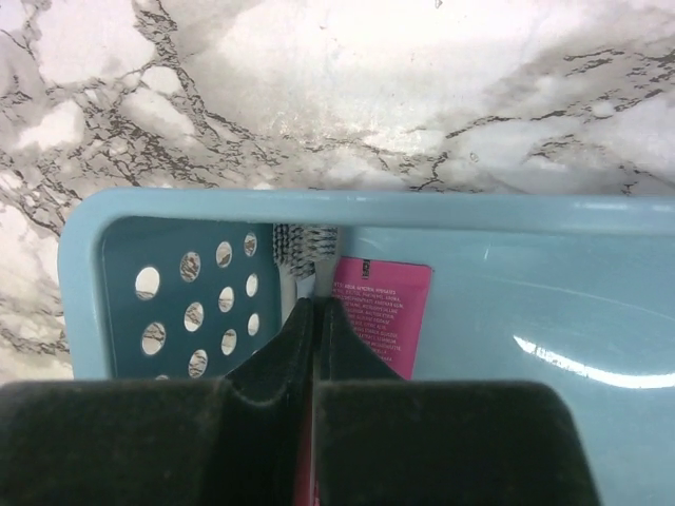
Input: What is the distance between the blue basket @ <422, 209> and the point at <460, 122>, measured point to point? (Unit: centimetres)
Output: Approx. 7.9 centimetres
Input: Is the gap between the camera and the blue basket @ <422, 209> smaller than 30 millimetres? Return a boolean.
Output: False
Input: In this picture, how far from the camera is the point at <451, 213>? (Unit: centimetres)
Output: Approx. 7.0 centimetres
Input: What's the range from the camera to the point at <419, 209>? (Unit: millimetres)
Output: Approx. 71 millimetres
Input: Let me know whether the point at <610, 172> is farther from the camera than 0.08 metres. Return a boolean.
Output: True
